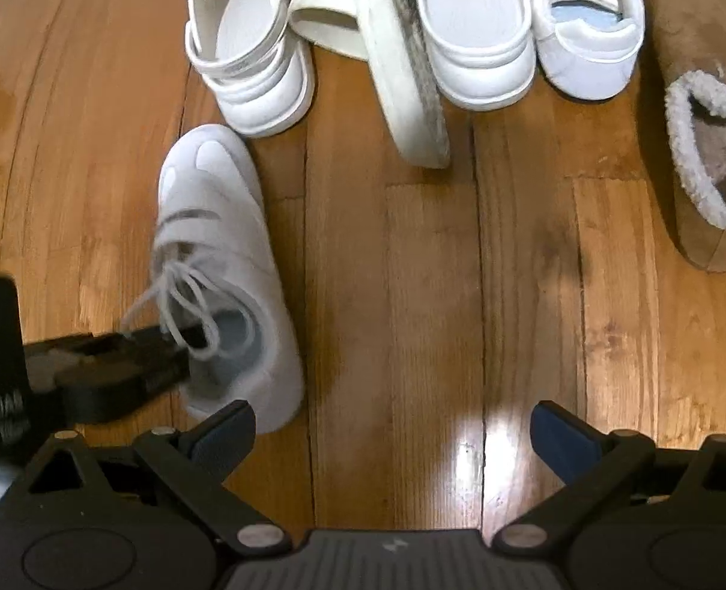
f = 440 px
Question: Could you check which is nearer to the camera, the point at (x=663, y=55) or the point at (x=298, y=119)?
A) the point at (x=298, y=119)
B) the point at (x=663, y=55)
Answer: B) the point at (x=663, y=55)

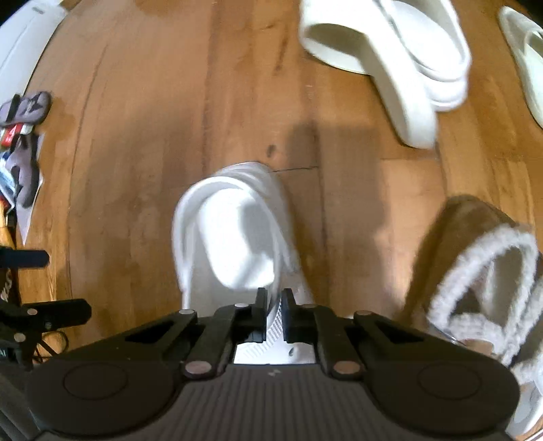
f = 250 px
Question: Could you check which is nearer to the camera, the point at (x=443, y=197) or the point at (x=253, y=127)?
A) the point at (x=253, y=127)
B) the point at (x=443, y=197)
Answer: B) the point at (x=443, y=197)

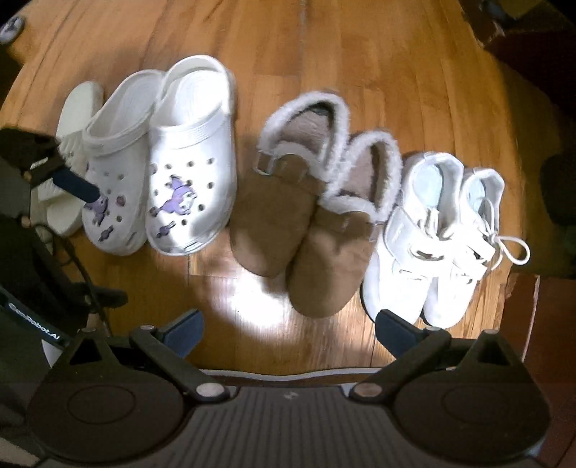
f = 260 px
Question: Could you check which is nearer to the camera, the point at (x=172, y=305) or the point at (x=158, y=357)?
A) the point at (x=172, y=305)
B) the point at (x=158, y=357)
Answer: B) the point at (x=158, y=357)

